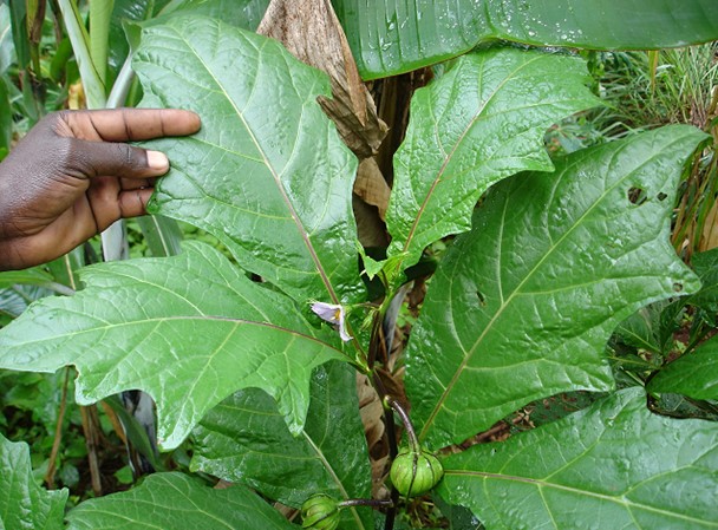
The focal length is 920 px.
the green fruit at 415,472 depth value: 608 millimeters
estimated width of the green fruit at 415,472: 35 millimeters
